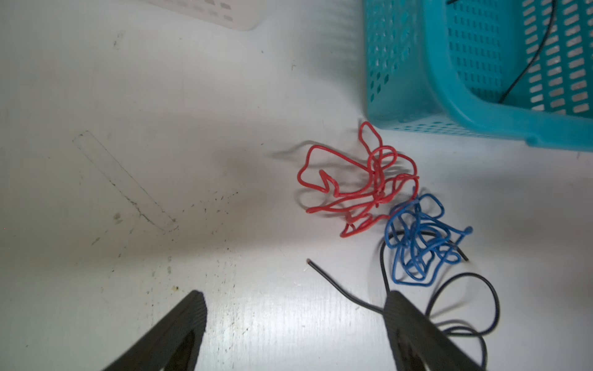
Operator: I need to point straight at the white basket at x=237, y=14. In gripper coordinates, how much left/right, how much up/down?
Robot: It's 0.049 m left and 0.129 m up.
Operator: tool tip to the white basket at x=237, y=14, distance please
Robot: I'd put it at 0.208 m.
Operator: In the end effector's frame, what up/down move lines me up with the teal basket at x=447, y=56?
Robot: You'd move 0.094 m up.
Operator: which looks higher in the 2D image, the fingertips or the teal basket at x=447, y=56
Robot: In the 2D image, the teal basket at x=447, y=56 appears higher than the fingertips.
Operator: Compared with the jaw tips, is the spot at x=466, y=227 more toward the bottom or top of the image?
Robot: The spot at x=466, y=227 is nearer the top of the image than the jaw tips.
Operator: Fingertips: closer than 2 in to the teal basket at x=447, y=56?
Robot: no
